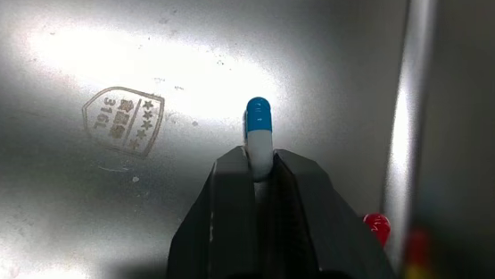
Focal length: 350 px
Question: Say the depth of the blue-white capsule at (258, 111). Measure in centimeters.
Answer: 10.1

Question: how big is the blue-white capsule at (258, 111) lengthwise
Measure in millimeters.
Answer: 24

